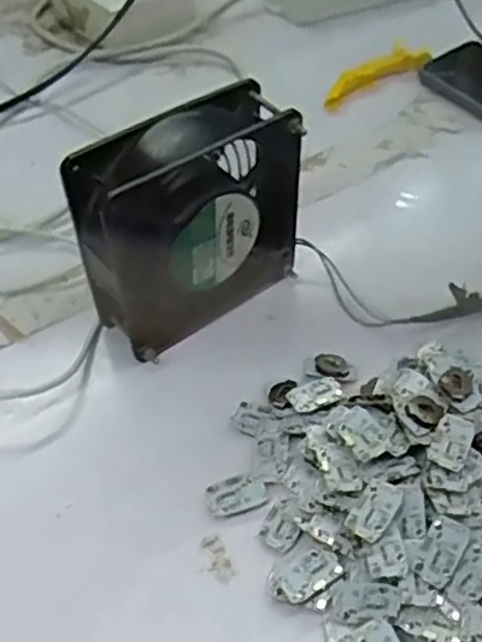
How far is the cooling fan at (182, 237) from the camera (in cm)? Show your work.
Opposite edges: (75, 232), (305, 132)
Actual span ≈ 13.7 cm
Span in pixels = √((305 - 75)² + (232 - 132)²) = 251 px
Focal length ≈ 710 px
Distance from the camera = focal length × actual span / span in pixels = 710 × 13.7 / 251 = 38.8 cm
